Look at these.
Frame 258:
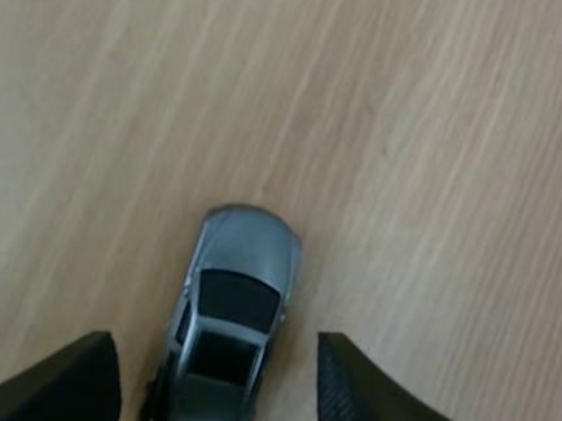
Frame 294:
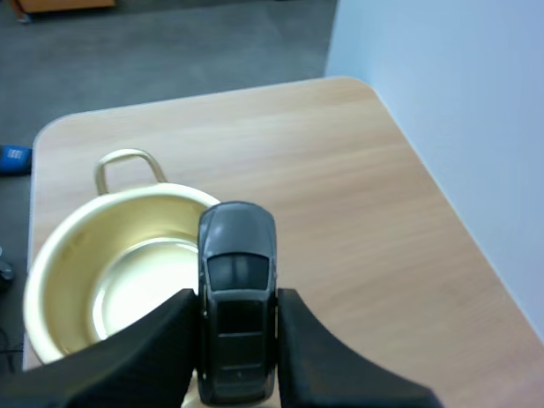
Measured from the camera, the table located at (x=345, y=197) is 39.3 centimeters away.
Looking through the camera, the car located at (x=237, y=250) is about 11.0 centimeters away.
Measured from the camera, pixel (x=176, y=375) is 9.3 centimeters away.
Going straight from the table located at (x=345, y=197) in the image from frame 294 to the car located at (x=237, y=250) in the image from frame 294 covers 29.9 centimeters.
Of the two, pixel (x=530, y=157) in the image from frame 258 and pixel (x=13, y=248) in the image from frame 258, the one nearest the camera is pixel (x=13, y=248) in the image from frame 258.
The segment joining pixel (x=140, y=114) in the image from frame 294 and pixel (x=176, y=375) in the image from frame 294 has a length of 40.9 centimeters.
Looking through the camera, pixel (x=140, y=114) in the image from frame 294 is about 44.1 centimeters away.
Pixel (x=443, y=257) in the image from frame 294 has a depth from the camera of 36.0 centimeters.
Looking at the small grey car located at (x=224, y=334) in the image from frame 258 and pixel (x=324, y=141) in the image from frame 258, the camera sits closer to the small grey car located at (x=224, y=334) in the image from frame 258.
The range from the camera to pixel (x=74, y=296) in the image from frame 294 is 28.4 centimeters.
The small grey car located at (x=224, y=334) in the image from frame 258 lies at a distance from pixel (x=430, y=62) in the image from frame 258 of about 9.9 centimeters.
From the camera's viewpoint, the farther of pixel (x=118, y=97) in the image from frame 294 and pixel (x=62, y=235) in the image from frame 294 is pixel (x=118, y=97) in the image from frame 294.
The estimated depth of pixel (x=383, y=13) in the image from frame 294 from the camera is 43.8 centimeters.
